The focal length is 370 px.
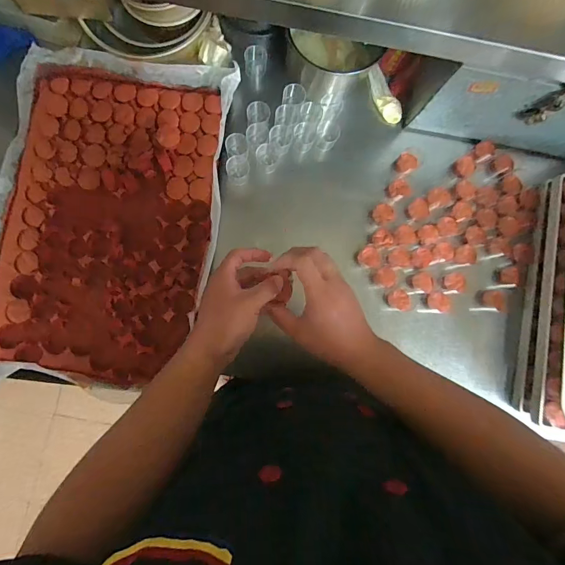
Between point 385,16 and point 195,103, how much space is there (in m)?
0.379

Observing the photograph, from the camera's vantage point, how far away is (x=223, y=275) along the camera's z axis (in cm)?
44.6

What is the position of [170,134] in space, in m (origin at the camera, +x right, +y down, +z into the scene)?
(-0.220, -0.292, 0.686)

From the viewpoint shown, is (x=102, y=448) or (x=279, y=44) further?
(x=279, y=44)

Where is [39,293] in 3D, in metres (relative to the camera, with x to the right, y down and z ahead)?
(-0.441, 0.016, 0.658)

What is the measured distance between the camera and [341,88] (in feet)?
2.367

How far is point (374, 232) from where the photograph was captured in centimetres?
72.9

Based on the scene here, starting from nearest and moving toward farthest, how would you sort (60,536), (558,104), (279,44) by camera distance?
(60,536), (558,104), (279,44)

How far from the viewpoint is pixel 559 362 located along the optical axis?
653 mm

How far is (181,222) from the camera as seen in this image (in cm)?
69.3

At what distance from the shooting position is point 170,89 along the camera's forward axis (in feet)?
2.265

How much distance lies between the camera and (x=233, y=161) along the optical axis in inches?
27.63

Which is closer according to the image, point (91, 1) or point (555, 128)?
point (91, 1)

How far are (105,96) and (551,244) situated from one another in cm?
88.9

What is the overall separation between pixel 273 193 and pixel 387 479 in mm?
561

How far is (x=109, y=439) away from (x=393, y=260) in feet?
1.792

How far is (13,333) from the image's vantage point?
652 mm

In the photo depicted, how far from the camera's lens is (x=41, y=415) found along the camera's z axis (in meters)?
1.347

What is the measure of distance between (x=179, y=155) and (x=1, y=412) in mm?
1255

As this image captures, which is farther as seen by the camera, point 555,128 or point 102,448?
point 555,128

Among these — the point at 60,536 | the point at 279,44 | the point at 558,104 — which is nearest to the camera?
the point at 60,536

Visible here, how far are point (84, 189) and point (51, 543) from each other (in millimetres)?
543

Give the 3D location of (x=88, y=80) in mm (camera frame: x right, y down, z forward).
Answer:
(-386, -401, 678)
